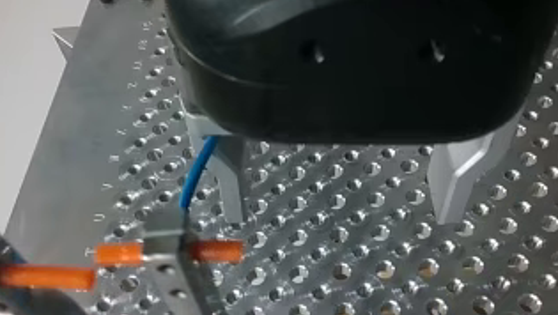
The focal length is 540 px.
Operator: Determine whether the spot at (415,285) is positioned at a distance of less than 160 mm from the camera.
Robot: No
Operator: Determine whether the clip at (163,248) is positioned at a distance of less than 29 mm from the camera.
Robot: No
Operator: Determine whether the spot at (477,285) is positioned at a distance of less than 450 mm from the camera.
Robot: Yes
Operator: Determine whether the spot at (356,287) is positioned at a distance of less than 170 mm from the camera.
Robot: No
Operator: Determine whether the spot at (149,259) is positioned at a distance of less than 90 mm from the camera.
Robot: Yes
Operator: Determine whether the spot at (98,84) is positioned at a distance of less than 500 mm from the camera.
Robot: Yes
